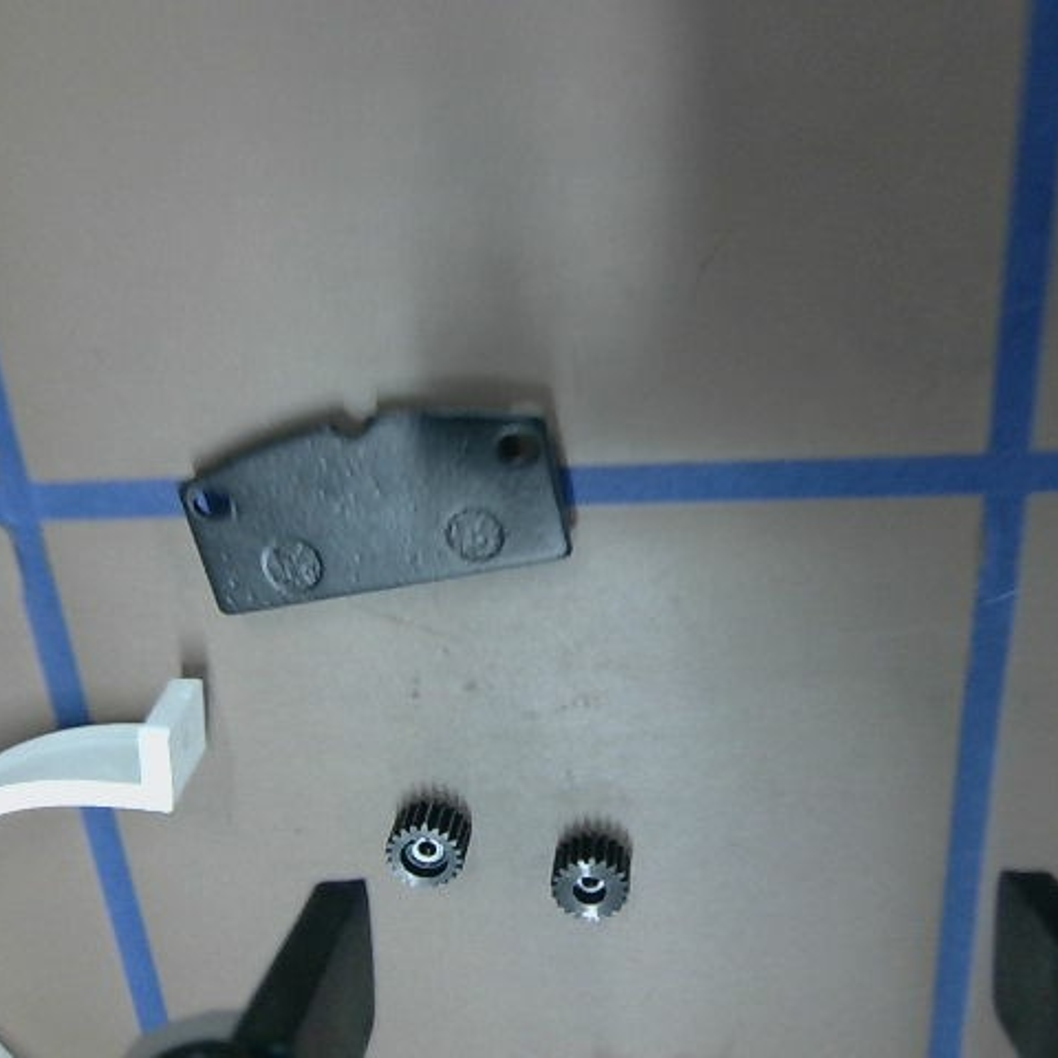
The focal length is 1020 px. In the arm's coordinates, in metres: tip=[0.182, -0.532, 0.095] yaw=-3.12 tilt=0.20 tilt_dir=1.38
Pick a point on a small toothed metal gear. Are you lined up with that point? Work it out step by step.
Small toothed metal gear: at (594, 860)
Going straight down, the gripper lands at: (664, 631)
Error right in the picture: about -0.019 m
Error up in the picture: about -0.066 m
Picture right, in the arm's axes = (cos(yaw), sin(yaw)) = (cos(-3.12), sin(-3.12)) = (-1.000, -0.022)
Picture up, in the arm's axes = (-sin(yaw), cos(yaw)) = (0.022, -1.000)
Move = error right * picture right + error up * picture up = -0.019 * (-1.000, -0.022) + (-0.066) * (0.022, -1.000) = (0.018, 0.066) m
New position = tip + move = (0.182, -0.532) + (0.018, 0.066) = (0.200, -0.466) m
Length of the move = sqrt(0.018^2 + 0.066^2) = 0.068 m
Lined up (within 0.02 m)? 0.068 >= 0.02, so no
